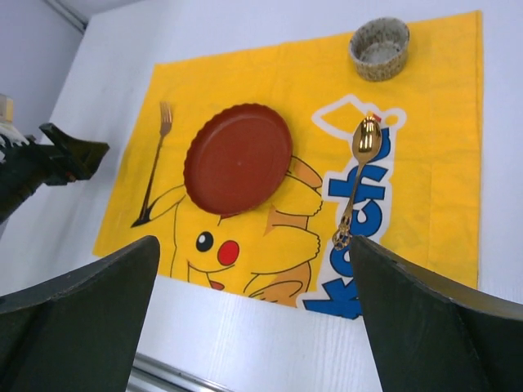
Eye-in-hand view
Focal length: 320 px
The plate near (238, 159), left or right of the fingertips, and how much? left 0.030 meters
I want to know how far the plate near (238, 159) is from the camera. 0.472 meters
